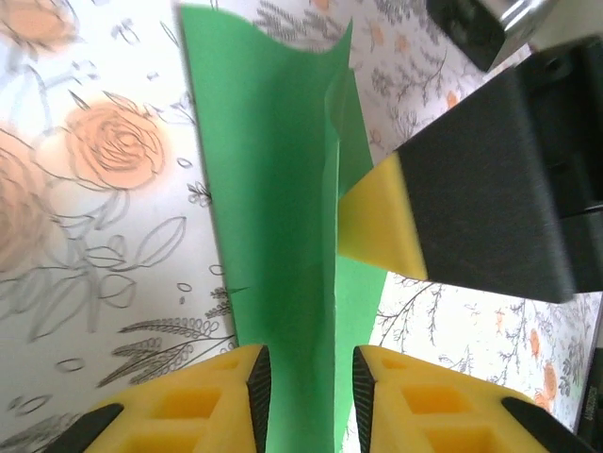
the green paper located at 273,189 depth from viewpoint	14.3 cm.
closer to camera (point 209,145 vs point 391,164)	Point 391,164.
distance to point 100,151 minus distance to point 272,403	-2.0 cm.
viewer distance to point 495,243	9.2 cm.
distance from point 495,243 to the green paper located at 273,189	8.1 cm.
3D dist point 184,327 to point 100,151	5.7 cm.
